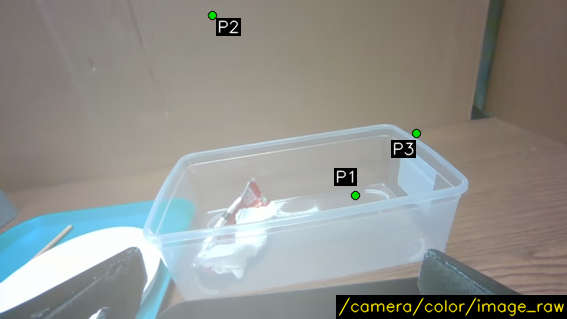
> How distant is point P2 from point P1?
15.6 in
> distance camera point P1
17.3 in
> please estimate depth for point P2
20.0 in
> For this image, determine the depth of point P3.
24.6 in
